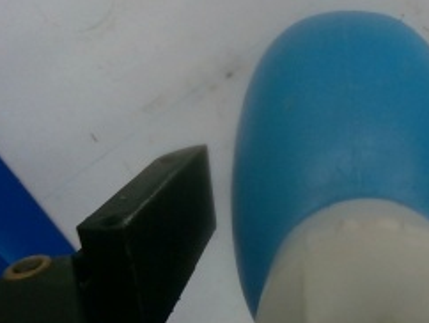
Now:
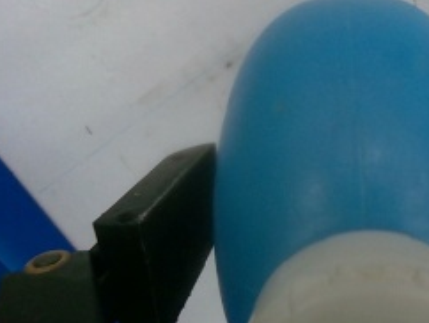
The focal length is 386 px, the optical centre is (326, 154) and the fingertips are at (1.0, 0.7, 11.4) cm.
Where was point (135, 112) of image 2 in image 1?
[139, 120]
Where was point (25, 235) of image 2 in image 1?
[31, 238]
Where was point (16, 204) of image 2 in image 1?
[22, 209]
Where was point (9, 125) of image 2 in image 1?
[16, 133]
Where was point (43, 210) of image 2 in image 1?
[47, 215]
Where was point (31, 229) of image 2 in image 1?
[36, 233]
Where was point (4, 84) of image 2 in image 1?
[12, 93]
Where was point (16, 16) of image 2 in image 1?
[26, 29]
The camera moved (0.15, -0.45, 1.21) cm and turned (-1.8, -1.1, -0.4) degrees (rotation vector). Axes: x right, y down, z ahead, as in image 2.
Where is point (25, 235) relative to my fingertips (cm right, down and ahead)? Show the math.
Match in image 1: (31, 238)
Lens distortion: small
Without the rotation = (31, 238) rotated by (1.8, 1.1, 0.4) degrees = (44, 222)
Shift in x = 44 - 25 = 19 px
Pixels from centre = 44 - 326 = -282 px
Depth = (focal length · move right - pixels from centre · move ahead) / shift = (386 · 0.15 - (-282) · 1.21) / 19 = (57.9 - (-341.22)) / 19 = 399.12 / 19 = 21.0 cm
Right of the camera ≈ -16.6 cm
Down from the camera ≈ 4.4 cm
Offset = (right, down, depth) - fingertips = (-16.6, 4.4, 21.0) - (1.0, 0.7, 11.4) = (-17.6, 3.7, 9.6) cm
Between the fingers? no
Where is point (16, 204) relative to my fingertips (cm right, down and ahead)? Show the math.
Match in image 1: (22, 209)
Lens distortion: small
Without the rotation = (22, 209) rotated by (1.8, 1.1, 0.4) degrees = (35, 194)
Shift in x = 35 - 16 = 19 px
Pixels from centre = 35 - 326 = -291 px
Depth = (focal length · move right - pixels from centre · move ahead) / shift = (386 · 0.15 - (-291) · 1.21) / 19 = (57.9 - (-352.11)) / 19 = 410.01 / 19 = 21.6 cm
Right of the camera ≈ -17.5 cm
Down from the camera ≈ 2.8 cm
Offset = (right, down, depth) - fingertips = (-17.5, 2.8, 21.6) - (1.0, 0.7, 11.4) = (-18.5, 2.1, 10.2) cm
Between the fingers? no
